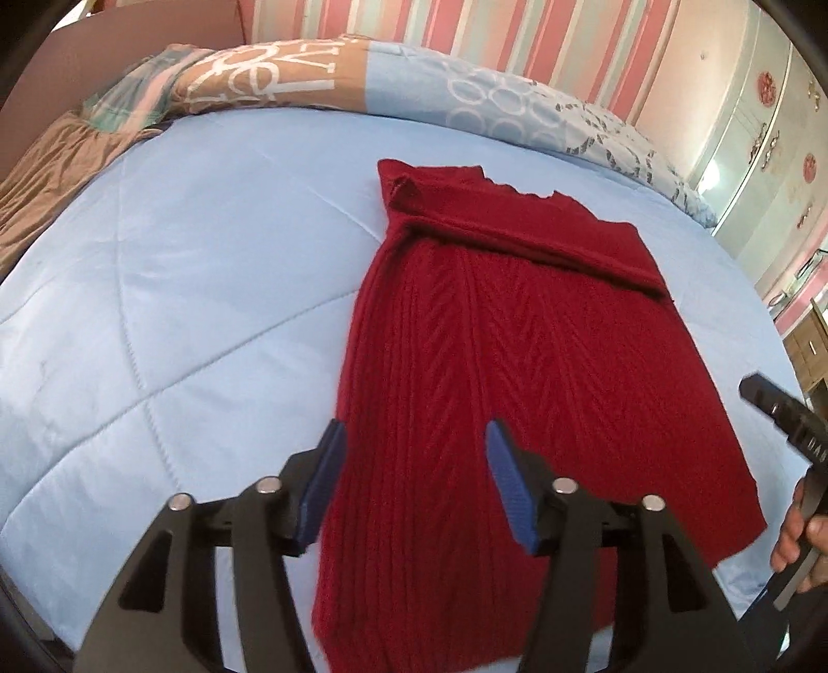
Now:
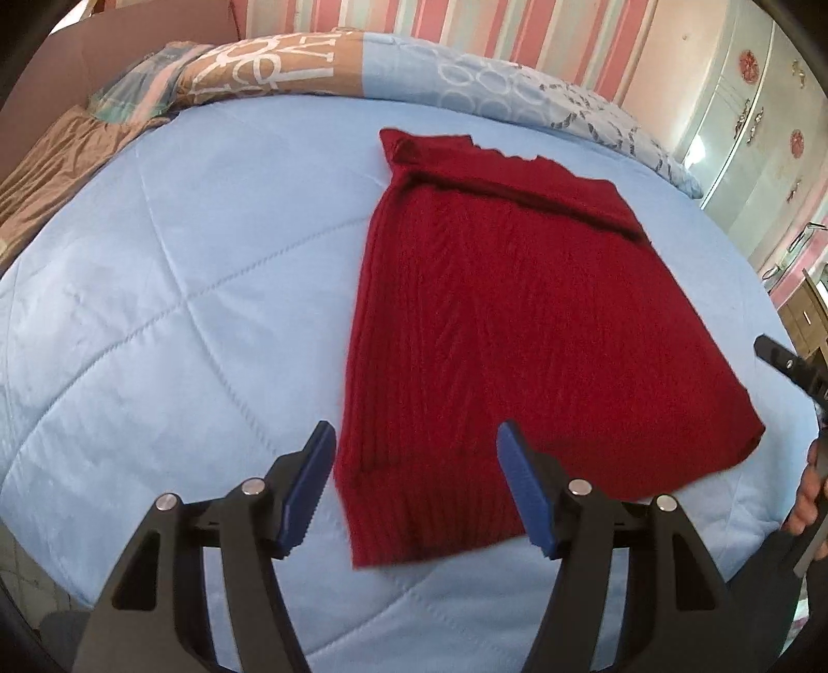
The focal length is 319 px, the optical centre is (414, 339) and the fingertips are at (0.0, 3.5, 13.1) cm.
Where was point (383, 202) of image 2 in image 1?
[375, 265]
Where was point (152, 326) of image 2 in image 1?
[114, 425]
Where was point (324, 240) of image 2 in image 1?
[304, 320]
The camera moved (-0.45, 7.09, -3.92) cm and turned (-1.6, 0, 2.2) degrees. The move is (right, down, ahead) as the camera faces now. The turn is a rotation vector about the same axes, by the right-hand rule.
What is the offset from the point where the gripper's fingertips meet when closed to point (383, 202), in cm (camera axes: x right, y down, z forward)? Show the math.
In image 1: (375, 265)
Lens distortion: too large to triangulate
Depth ~ 28.8 cm
Right of the camera ~ -3.0 cm
Down from the camera ~ -13.3 cm
Offset = (right, down, depth) - fingertips = (-3.0, -13.3, 28.8) - (0.0, 3.5, 13.1) = (-3.0, -16.8, 15.7) cm
Between the fingers? no
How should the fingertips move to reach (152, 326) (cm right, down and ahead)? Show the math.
In image 1: (114, 425)
Lens distortion: too large to triangulate
Depth ~ 17.9 cm
Right of the camera ~ -19.7 cm
Down from the camera ~ -1.0 cm
Offset = (right, down, depth) - fingertips = (-19.7, -1.0, 17.9) - (0.0, 3.5, 13.1) = (-19.7, -4.5, 4.8) cm
Between the fingers? no
